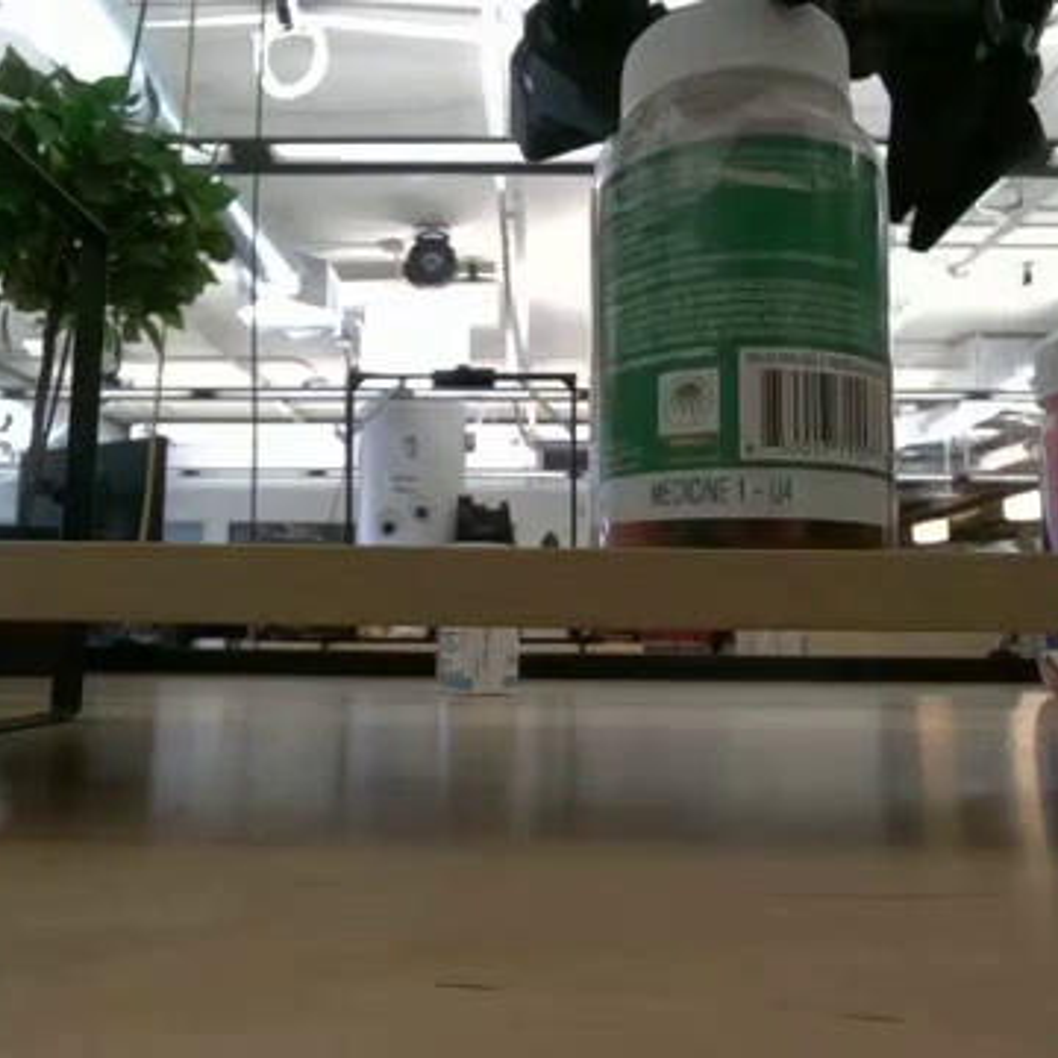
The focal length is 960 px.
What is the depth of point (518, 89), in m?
0.302
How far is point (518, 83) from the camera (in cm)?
30.0
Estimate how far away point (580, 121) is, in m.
0.322
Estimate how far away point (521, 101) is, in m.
0.304
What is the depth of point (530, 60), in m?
0.290
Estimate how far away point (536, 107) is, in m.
0.298
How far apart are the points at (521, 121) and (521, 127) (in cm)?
0.3
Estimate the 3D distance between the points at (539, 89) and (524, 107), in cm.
1.1
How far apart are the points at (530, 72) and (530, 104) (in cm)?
0.9
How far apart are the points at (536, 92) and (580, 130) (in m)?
0.032
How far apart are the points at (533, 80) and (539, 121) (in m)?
0.015
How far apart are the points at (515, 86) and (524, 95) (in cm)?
0.7
